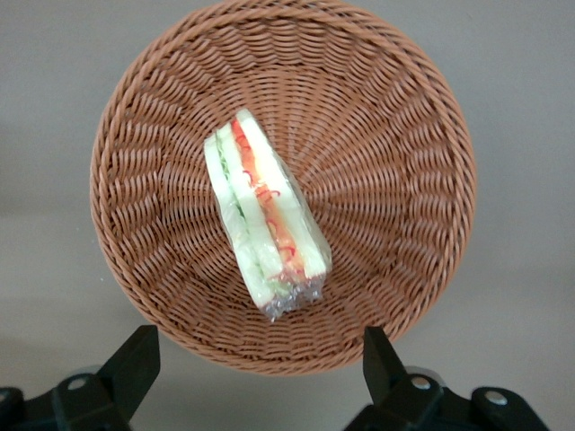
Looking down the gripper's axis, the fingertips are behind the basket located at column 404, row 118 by 132 mm.
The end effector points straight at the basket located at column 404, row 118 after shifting 104 mm to the right and 113 mm up.
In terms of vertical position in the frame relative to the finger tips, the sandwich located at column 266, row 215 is further up.
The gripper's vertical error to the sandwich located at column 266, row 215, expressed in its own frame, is 46 mm up.
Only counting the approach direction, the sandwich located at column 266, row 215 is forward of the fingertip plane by 62 mm.
